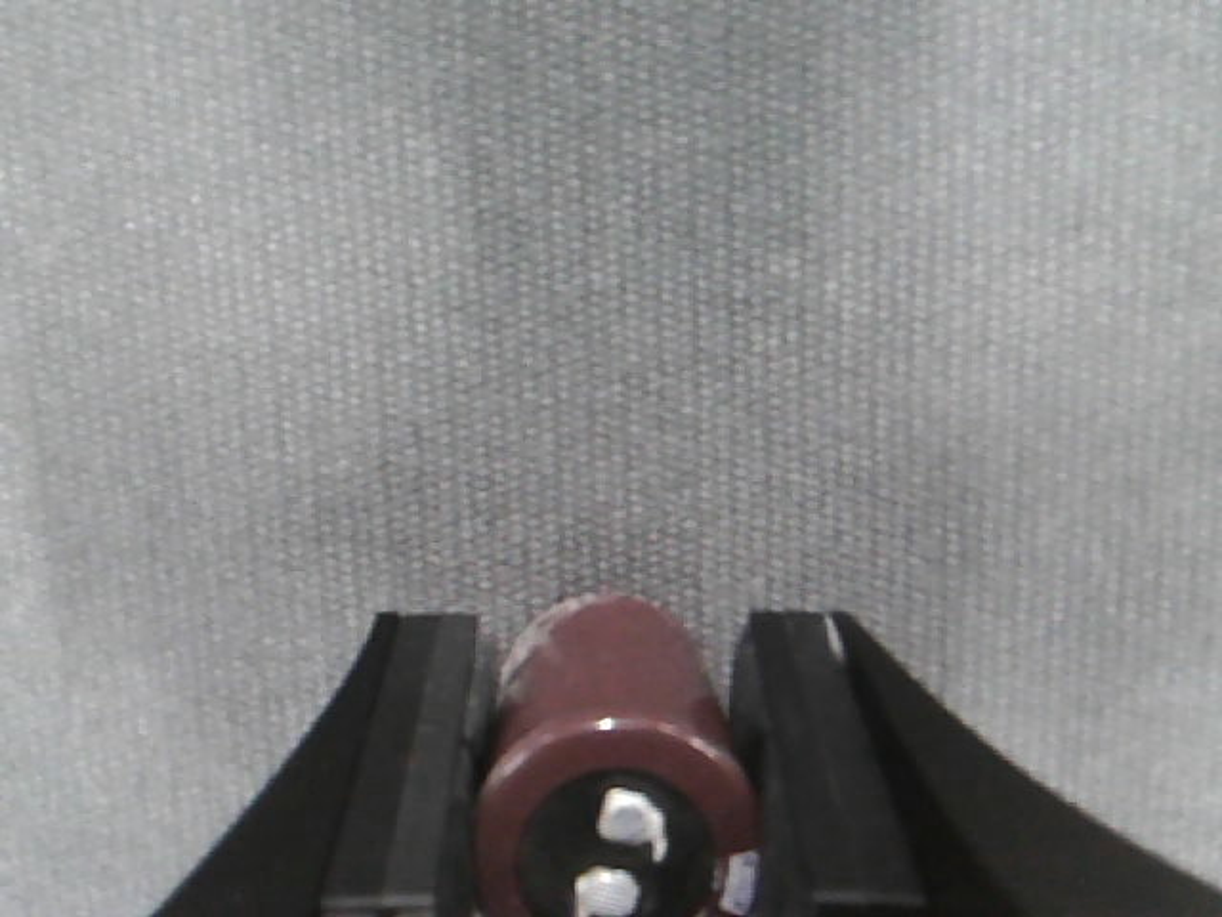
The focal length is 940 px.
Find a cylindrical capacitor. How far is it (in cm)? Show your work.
Location: (617, 803)
Edge pixels: (493, 755), (732, 755)
Size in the image = 732 - 493 = 239 px
Real size: about 2.4 cm
Depth = focal length * real size / size in the image = 940 * 2.4 / 239 = 9.4 cm
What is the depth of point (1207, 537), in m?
0.137
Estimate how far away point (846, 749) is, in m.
0.090
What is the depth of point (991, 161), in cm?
13.1
